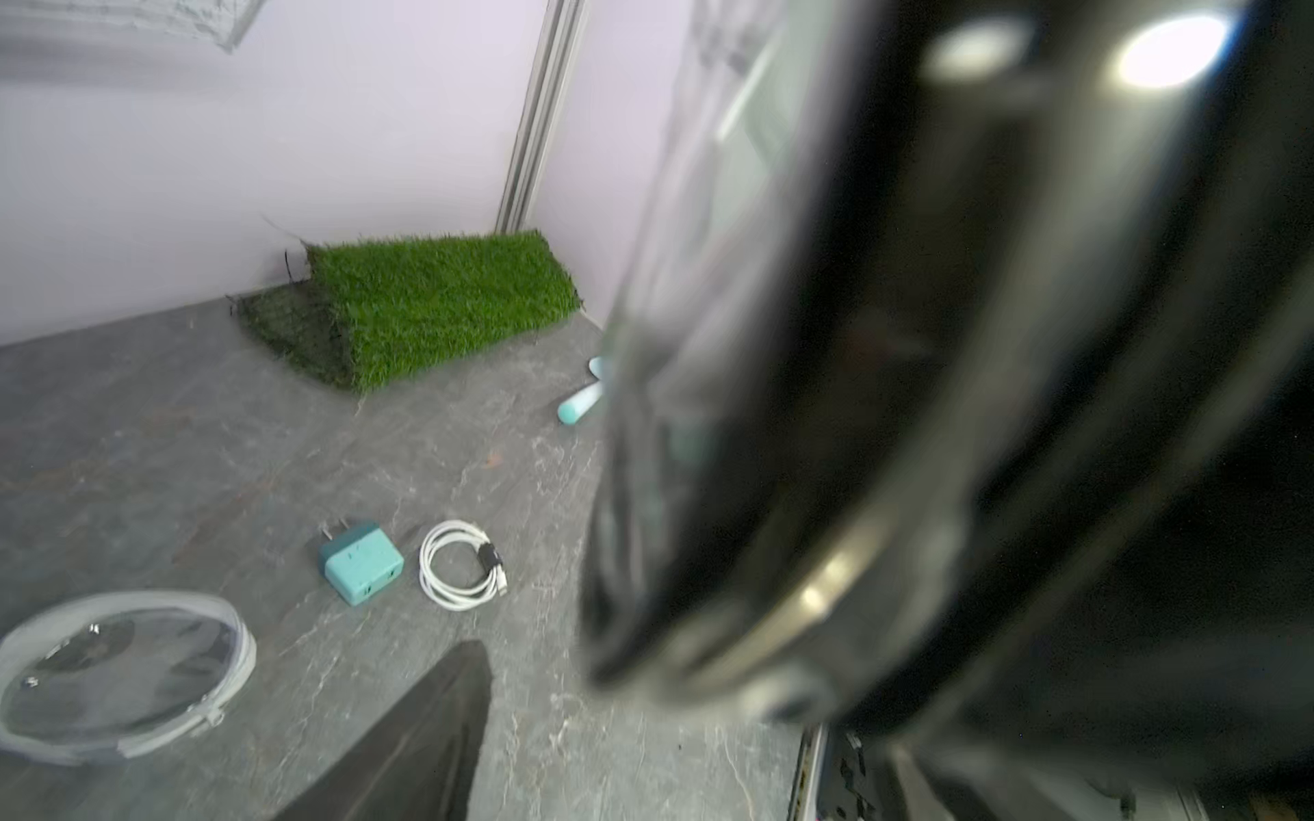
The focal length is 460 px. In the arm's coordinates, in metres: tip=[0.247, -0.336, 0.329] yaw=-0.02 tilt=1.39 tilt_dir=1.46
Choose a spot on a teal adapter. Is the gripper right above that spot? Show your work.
Teal adapter: at (363, 562)
Where the gripper would land: below the picture
Offset right in the picture ≈ -0.116 m
Offset up in the picture ≈ 0.161 m
Picture right, in the arm's axes = (cos(yaw), sin(yaw)) = (cos(-0.02), sin(-0.02)) = (1.000, -0.020)
Picture up, in the arm's axes = (-sin(yaw), cos(yaw)) = (0.020, 1.000)
Move = offset right · picture right + offset up · picture up = -0.116 · (1.000, -0.020) + 0.161 · (0.020, 1.000) = (-0.113, 0.163) m
New position = tip + move = (0.247, -0.336) + (-0.113, 0.163) = (0.134, -0.173) m
Length of the move = √((-0.113)² + 0.163²) = 0.198 m
Lined up (within 0.02 m)? 0.198 ≥ 0.02, so no
